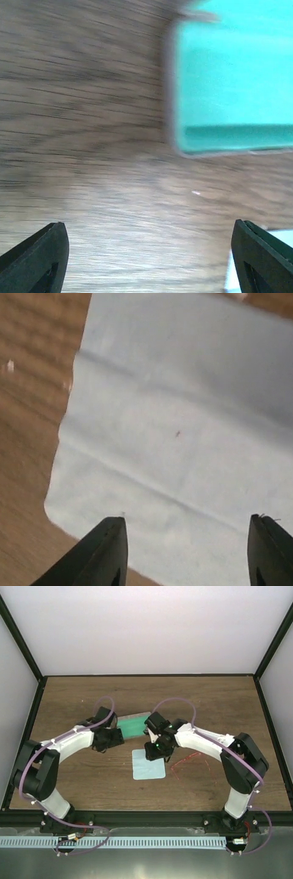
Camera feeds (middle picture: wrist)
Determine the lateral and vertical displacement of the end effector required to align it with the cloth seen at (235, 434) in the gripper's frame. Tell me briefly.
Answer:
Approximately 20 mm to the right and 6 mm up.
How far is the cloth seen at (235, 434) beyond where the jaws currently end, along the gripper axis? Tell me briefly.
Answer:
51 mm or so.
